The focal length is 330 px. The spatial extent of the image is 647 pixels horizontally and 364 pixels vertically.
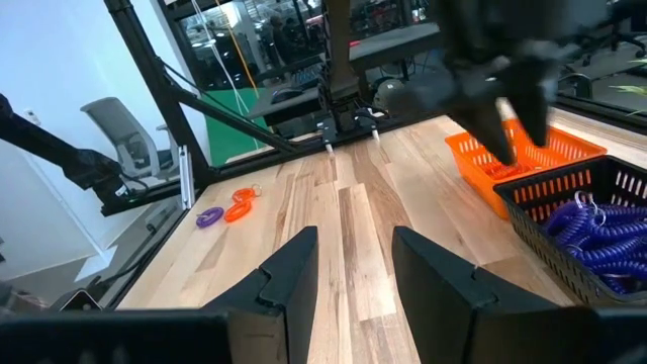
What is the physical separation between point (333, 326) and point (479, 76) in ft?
0.78

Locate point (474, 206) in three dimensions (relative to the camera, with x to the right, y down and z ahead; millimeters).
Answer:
(174, 28, 389)

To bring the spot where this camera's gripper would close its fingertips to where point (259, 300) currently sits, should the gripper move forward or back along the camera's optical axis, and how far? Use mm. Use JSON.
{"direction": "back", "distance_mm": 49}

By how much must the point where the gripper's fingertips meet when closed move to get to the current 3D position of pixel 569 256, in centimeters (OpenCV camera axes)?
(16.0, 3.3, 12.1)

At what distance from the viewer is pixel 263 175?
719mm

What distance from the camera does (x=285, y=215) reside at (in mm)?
521

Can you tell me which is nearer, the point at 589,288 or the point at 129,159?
the point at 589,288

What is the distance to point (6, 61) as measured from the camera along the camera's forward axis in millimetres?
2158

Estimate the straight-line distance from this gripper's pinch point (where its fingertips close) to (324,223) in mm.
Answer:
356

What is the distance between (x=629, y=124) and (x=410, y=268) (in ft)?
1.78

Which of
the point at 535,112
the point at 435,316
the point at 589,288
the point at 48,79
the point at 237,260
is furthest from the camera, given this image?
the point at 48,79

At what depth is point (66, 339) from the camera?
0.117 feet

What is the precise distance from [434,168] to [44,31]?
10.075 ft

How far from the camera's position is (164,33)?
2.86 m

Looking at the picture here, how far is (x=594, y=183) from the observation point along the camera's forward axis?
311mm

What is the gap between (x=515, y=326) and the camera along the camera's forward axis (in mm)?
49

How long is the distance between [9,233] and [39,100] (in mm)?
1144

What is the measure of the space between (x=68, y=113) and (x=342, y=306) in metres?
2.97

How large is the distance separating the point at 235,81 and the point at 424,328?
331.0 centimetres

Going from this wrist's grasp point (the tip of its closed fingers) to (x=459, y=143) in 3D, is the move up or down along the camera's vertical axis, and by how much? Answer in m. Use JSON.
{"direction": "up", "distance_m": 0.073}

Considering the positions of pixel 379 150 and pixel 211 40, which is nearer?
pixel 379 150

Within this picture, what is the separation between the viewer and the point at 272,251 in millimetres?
442

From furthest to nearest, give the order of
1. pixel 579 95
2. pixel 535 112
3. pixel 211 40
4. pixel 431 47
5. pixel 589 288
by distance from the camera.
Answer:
pixel 211 40 > pixel 431 47 > pixel 579 95 > pixel 535 112 > pixel 589 288

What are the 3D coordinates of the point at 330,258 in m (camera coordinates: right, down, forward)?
(0.003, 0.088, 0.389)

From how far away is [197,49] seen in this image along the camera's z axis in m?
2.97

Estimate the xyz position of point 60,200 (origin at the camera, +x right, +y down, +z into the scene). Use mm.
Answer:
(-2031, 131, 2482)

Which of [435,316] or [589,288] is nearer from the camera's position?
[435,316]
